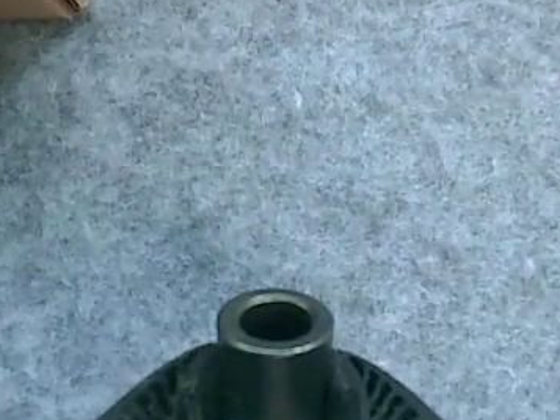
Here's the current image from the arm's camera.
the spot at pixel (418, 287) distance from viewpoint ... 137 mm
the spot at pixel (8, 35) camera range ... 158 mm
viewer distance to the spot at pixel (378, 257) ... 139 mm
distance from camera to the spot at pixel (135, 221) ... 147 mm
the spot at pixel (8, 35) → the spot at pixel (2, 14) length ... 4 mm
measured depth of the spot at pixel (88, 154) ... 151 mm
